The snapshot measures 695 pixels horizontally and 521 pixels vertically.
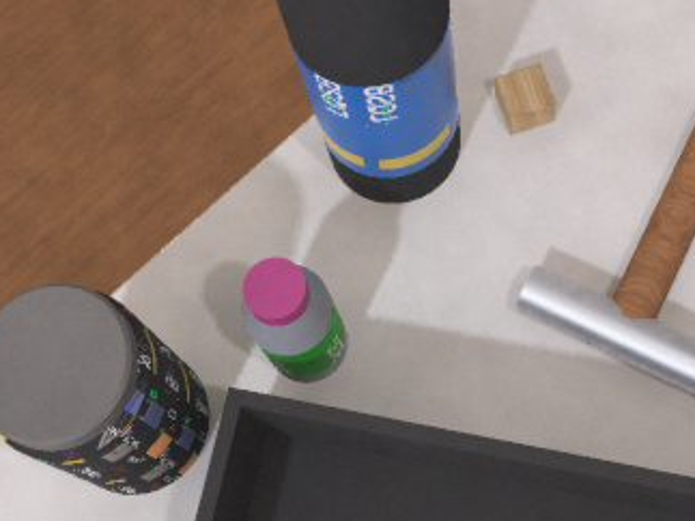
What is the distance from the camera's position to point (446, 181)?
68.7 cm

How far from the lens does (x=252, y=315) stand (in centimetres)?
58.4

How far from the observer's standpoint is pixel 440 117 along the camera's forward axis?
60.9 cm

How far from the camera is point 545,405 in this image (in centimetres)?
64.2

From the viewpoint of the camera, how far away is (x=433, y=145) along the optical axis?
24.81 inches

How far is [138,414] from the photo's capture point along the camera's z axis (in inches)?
21.37

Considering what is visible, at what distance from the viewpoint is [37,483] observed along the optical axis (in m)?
0.662
